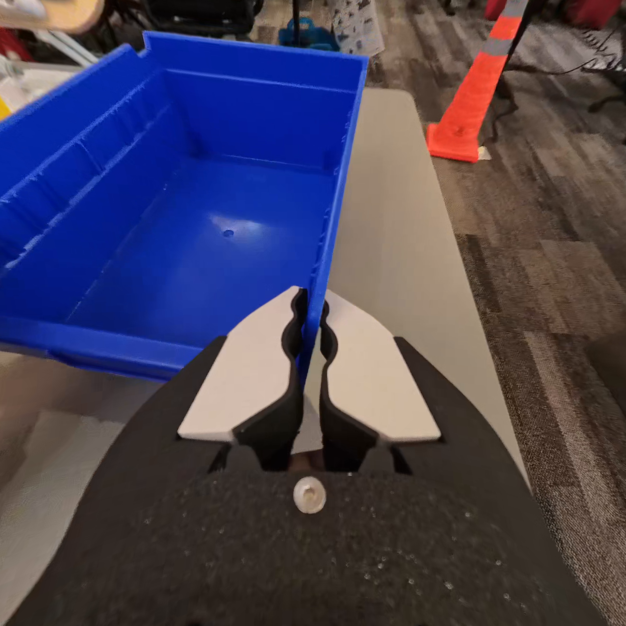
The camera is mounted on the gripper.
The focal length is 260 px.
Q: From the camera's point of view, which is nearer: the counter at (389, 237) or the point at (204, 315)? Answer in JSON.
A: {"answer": "point at (204, 315)"}
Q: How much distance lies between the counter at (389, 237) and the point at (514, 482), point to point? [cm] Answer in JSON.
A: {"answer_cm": 27.4}
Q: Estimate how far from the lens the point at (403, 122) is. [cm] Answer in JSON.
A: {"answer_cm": 42.0}
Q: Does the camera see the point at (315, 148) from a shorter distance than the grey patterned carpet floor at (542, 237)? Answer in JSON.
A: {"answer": true}
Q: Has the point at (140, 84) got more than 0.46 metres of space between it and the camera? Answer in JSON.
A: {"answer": false}
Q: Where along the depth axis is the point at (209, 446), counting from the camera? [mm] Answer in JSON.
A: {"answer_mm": 61}
